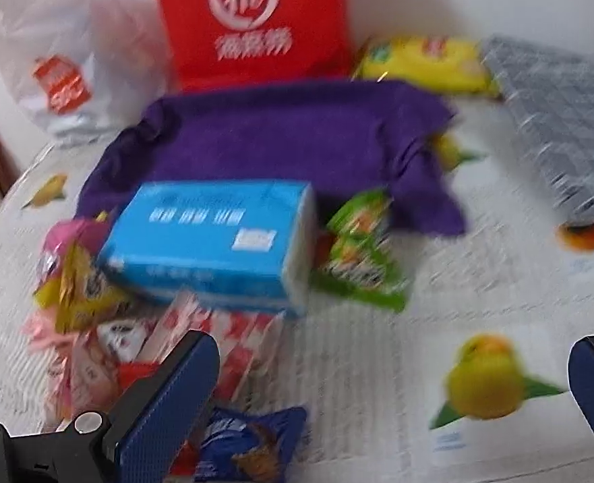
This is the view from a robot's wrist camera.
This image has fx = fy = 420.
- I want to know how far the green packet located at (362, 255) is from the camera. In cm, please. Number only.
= 27
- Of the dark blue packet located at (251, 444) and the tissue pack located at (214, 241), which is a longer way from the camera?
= tissue pack
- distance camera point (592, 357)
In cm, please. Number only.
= 8
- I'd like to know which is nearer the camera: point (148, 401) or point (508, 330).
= point (148, 401)
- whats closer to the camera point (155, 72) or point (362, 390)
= point (362, 390)
